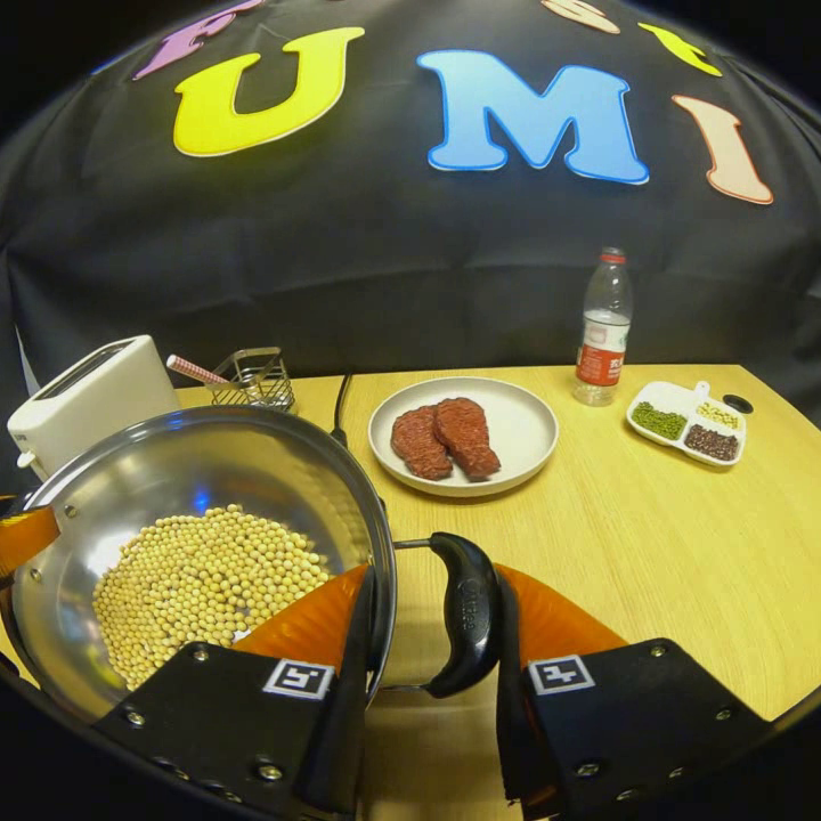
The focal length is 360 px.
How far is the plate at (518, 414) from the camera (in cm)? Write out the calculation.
Real span ≈ 20.3 cm
Opposite edges: (368, 437), (557, 437)
Span in the image = 557 − 368 = 189 px
Depth = focal length × real span / span in the image = 360 × 20.3 / 189 = 38.7 cm
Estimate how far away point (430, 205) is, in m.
0.422
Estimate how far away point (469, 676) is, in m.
0.083
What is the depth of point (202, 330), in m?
0.510
